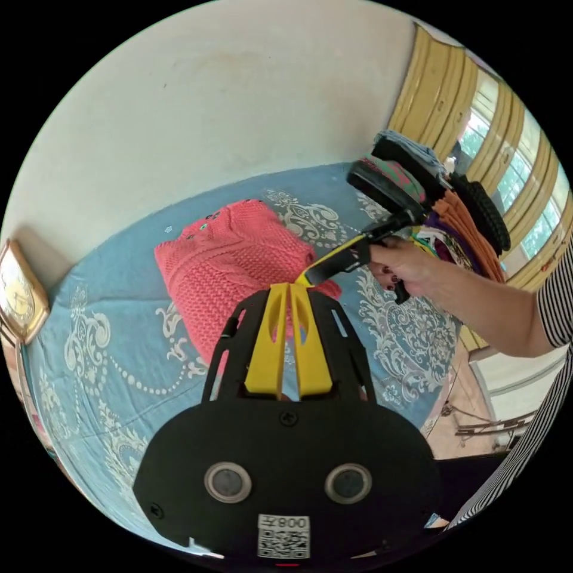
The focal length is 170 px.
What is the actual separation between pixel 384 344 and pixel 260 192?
0.694 metres

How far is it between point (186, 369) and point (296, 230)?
0.498 m

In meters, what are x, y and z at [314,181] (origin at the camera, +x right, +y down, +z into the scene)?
(0.133, -0.547, 0.728)

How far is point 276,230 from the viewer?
359 mm

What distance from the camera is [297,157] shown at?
29.13 inches

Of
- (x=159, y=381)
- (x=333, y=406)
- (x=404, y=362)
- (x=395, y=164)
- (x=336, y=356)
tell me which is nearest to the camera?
(x=333, y=406)

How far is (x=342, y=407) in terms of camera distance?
0.162ft

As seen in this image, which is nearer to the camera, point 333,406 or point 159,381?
point 333,406

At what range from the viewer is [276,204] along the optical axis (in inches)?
23.15

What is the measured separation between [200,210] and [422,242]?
844 mm

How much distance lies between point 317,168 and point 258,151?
1.293ft

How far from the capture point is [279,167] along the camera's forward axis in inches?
28.64

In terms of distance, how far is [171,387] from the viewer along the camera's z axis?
27.4cm

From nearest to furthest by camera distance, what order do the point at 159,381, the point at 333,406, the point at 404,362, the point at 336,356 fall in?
the point at 333,406, the point at 336,356, the point at 159,381, the point at 404,362

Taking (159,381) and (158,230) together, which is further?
(158,230)

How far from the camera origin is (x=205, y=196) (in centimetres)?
55.5

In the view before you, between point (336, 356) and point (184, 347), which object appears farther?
point (184, 347)

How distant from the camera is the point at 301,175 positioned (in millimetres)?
747

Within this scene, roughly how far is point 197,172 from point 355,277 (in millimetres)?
704

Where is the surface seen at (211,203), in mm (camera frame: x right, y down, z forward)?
(-283, -329, 538)

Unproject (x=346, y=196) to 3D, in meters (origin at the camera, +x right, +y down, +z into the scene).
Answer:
(0.287, -0.465, 0.712)

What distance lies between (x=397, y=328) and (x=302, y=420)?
48.4 cm

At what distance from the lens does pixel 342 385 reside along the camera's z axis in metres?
0.062
